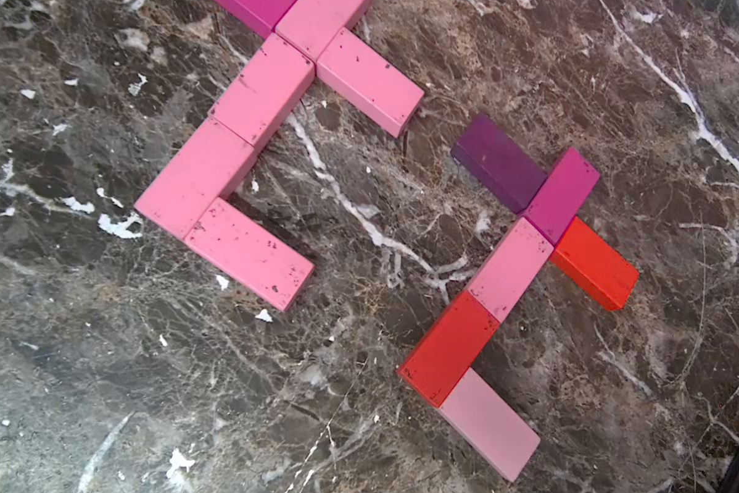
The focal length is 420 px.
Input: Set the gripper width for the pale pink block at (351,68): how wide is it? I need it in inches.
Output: 1.3 inches
